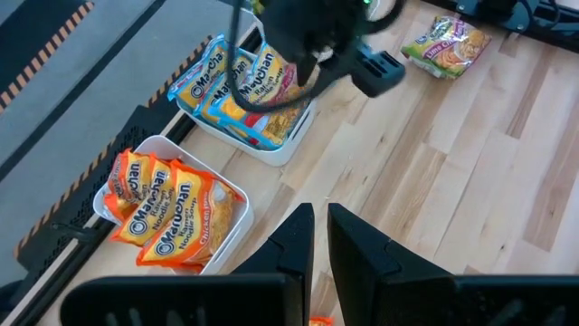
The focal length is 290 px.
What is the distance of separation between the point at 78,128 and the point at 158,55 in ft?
1.945

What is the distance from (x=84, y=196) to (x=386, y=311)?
3.154ft

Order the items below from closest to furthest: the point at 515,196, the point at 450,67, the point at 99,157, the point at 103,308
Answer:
the point at 103,308 < the point at 515,196 < the point at 450,67 < the point at 99,157

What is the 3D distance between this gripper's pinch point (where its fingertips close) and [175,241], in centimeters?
30.3

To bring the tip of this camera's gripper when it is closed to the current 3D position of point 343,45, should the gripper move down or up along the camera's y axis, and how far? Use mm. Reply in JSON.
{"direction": "up", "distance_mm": 139}

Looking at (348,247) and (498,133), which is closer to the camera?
(348,247)

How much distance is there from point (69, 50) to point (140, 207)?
1.964 metres

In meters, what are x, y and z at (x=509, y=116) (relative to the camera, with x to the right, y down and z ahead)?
(0.368, -0.083, 0.491)

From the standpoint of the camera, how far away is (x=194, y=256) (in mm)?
384

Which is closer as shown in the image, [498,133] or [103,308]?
[103,308]

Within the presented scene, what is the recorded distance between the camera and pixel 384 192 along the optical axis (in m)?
0.461

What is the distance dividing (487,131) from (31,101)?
2.181 metres

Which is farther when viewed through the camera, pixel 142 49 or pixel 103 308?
pixel 142 49

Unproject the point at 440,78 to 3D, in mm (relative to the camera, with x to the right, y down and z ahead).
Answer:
(270, -159, 531)

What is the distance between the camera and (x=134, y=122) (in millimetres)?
882

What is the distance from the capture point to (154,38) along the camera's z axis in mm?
1743

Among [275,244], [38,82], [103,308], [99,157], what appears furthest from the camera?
[38,82]

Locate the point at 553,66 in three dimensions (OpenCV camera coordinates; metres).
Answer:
(0.467, -0.177, 0.519)

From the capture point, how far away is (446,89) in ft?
1.709

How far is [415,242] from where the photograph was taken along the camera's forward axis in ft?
1.407

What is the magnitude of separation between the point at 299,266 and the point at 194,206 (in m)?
0.345

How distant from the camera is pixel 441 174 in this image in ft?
1.521

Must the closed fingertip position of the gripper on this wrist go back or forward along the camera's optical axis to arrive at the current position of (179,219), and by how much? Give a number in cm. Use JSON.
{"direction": "forward", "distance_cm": 24.6}

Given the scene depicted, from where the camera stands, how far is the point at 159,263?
0.361m

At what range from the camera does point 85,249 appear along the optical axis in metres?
0.450

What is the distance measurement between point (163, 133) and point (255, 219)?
22.8 centimetres

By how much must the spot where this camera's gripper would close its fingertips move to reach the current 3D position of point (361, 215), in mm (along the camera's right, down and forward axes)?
(96, 58, 341)
